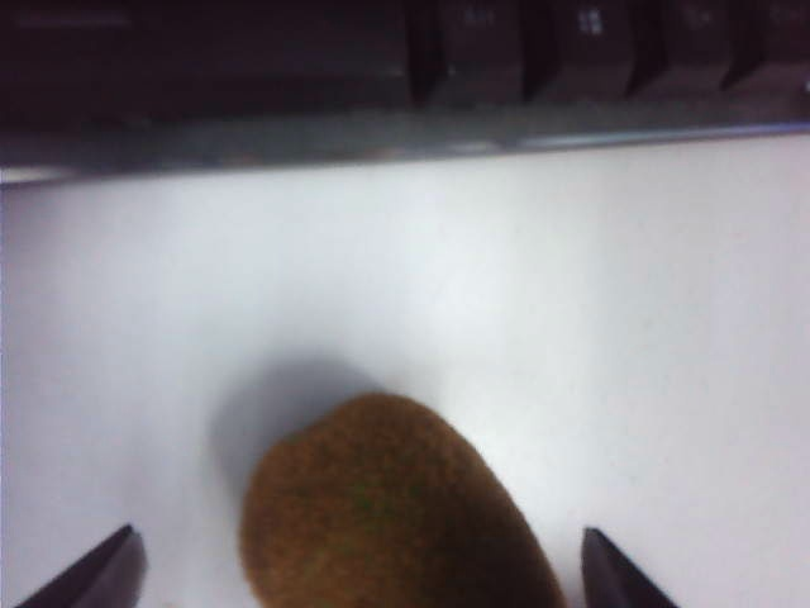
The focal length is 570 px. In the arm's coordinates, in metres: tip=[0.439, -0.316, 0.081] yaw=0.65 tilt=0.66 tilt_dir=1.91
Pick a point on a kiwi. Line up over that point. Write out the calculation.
Kiwi: at (375, 509)
Going straight down, the gripper lands at: (359, 535)
Gap right in the image ≈ 0.002 m
Gap up in the image ≈ 0.004 m
Image right, in the arm's axes = (cos(yaw), sin(yaw)) = (cos(0.65), sin(0.65)) = (0.796, 0.605)
Image up, in the arm's axes = (-sin(yaw), cos(yaw)) = (-0.605, 0.796)
Move = gap right · image right + gap up · image up = 0.002 · (0.796, 0.605) + 0.004 · (-0.605, 0.796) = (-0.001, 0.004) m
New position = tip + move = (0.439, -0.316) + (-0.001, 0.004) = (0.438, -0.312) m
Distance to move = √((-0.001)² + 0.004²) = 0.004 m
Lined up before moving (within 0.02 m)? 0.004 < 0.02, so yes
